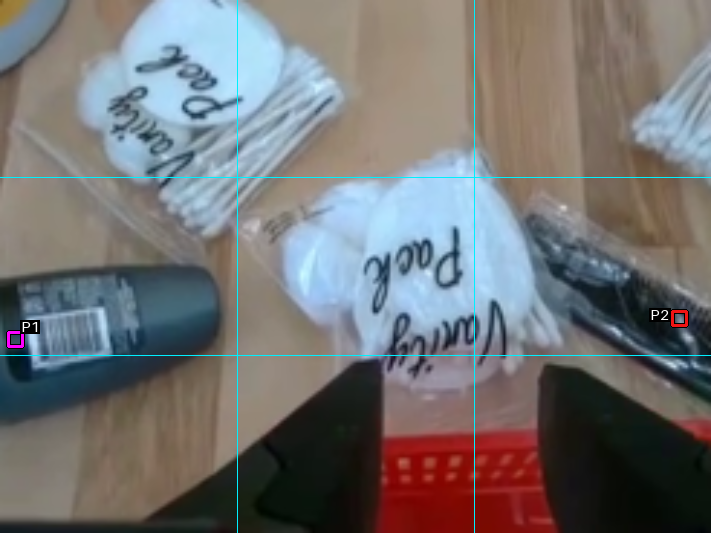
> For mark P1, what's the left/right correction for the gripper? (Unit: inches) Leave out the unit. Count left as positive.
+5.0
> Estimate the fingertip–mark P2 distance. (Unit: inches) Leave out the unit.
6.2
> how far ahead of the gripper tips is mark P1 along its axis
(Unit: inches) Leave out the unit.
3.3
